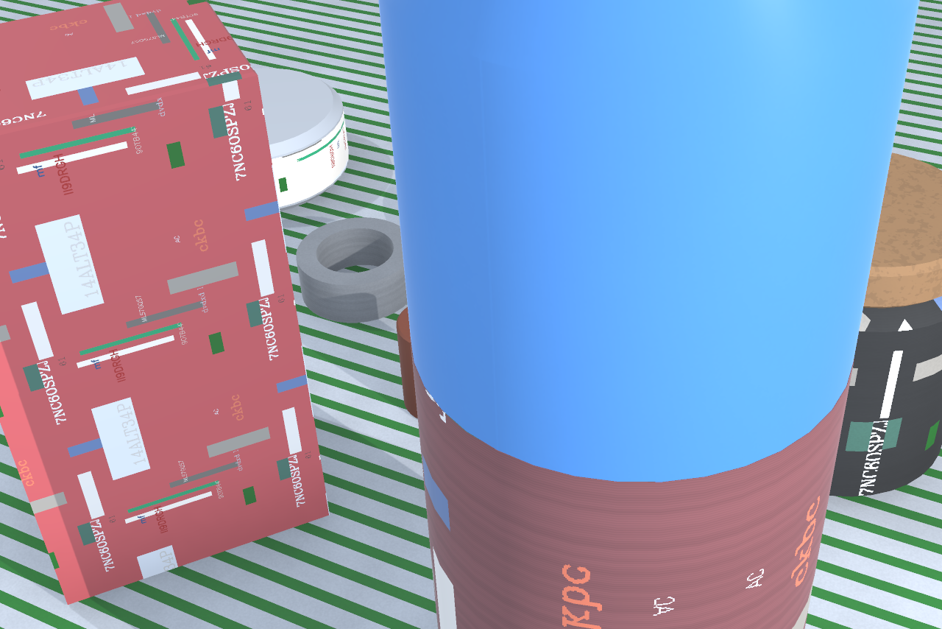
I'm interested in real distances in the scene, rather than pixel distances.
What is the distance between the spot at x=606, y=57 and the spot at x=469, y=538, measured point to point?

11.3 centimeters

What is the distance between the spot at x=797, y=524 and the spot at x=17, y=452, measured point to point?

22.6 centimeters

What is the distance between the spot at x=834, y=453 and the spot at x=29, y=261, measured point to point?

20.8 centimeters

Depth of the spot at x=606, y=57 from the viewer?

17.4 centimeters

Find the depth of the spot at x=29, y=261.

33.0 centimeters

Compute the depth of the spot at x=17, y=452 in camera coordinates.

36.2 centimeters

